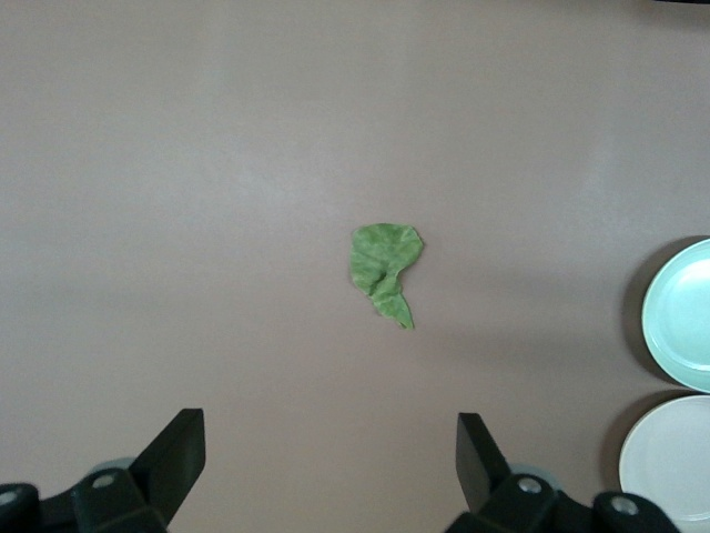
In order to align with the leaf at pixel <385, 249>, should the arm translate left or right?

right

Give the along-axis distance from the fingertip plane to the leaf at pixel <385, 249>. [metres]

0.406 m

